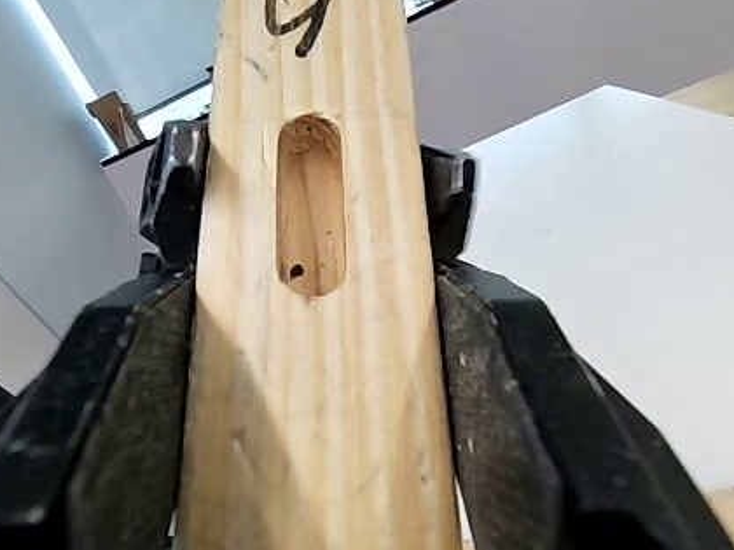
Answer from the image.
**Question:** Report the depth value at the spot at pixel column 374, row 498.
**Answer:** 7.4 cm

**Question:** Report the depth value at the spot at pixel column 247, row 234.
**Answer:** 8.7 cm

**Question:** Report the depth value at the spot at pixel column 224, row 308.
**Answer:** 8.2 cm

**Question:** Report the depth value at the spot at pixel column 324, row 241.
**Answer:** 9.4 cm

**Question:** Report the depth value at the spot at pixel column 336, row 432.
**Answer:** 7.6 cm

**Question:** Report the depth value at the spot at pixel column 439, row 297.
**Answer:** 8.7 cm

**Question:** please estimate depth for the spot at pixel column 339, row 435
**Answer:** 7.6 cm

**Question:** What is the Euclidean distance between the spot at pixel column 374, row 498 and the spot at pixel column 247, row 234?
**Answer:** 4.5 cm

